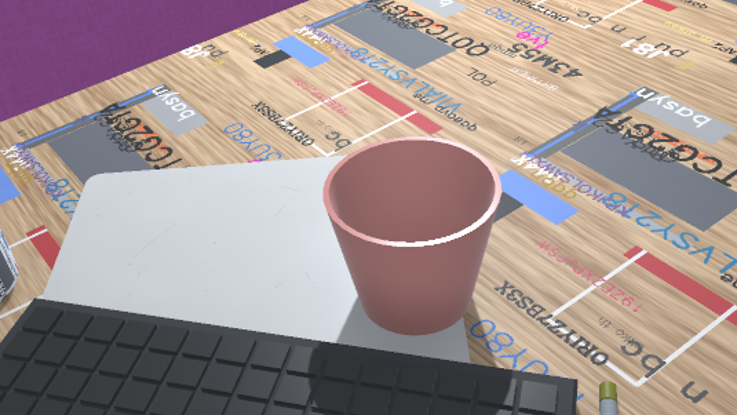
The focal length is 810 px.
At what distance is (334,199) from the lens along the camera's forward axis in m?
0.42

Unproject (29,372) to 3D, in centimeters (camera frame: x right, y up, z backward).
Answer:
(-17.3, -8.4, -40.7)

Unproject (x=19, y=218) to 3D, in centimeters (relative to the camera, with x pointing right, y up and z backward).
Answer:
(-23.3, -0.8, -53.8)

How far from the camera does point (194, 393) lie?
0.39m

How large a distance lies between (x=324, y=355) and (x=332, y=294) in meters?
0.06

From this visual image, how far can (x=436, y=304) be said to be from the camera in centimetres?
41.2

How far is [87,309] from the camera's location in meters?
0.44

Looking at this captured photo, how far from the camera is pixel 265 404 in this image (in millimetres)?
382

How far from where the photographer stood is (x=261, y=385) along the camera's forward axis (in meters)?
0.39

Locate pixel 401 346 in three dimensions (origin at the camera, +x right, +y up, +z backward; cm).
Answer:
(1.7, -7.4, -42.7)

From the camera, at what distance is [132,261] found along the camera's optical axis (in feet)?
1.62

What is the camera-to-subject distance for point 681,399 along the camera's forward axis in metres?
0.39

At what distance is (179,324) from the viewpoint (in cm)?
43.0
